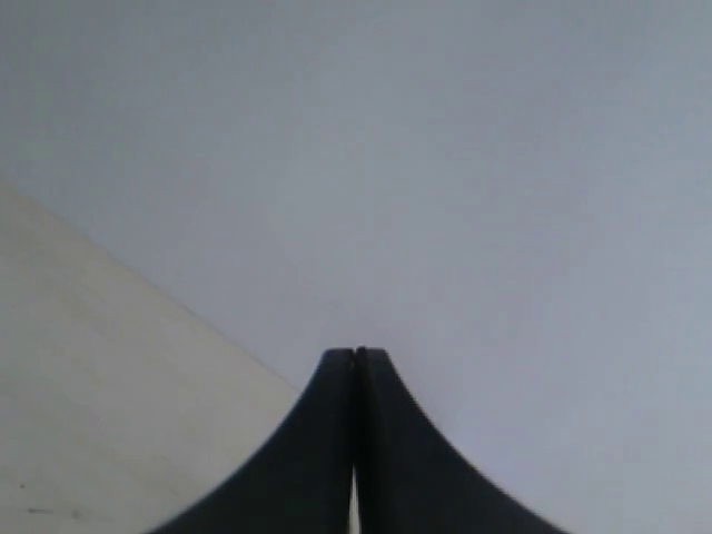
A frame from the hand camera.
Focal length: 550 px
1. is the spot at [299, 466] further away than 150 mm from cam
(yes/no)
No.
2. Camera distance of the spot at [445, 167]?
620 mm.
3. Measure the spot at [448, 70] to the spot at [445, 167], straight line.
104 mm.
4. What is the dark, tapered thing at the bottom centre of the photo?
The robot's gripper
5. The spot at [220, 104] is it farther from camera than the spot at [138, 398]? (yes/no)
Yes.
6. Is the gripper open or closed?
Closed, or nearly so
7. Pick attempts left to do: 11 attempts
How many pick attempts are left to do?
There are 11 pick attempts left to do.
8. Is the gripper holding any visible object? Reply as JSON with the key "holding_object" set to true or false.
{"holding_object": false}
